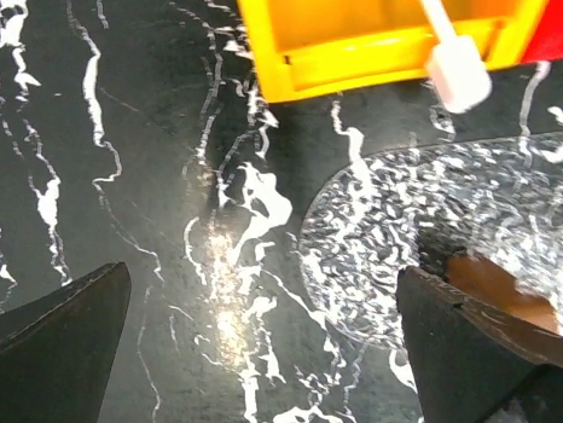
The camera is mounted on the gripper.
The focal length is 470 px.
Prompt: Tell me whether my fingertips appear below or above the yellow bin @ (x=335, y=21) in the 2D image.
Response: Below

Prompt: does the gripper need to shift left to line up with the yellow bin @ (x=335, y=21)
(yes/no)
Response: No

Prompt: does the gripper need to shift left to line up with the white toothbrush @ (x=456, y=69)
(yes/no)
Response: No

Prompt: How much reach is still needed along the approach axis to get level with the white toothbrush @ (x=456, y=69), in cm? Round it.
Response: 9 cm

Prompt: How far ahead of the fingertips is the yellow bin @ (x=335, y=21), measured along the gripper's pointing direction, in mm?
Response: 151 mm

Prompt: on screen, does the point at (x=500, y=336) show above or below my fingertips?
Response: Below

